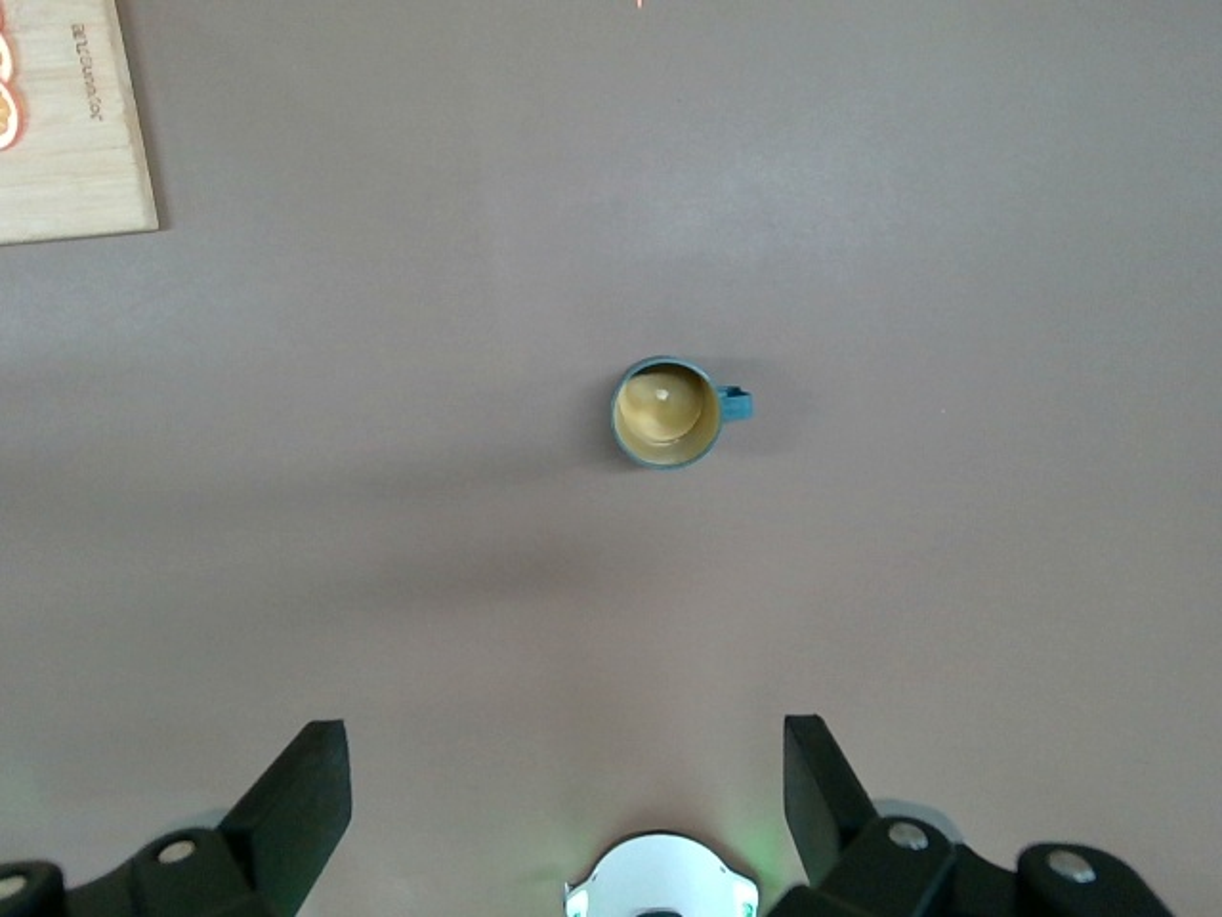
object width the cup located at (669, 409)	9.3 cm
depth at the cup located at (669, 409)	63.0 cm
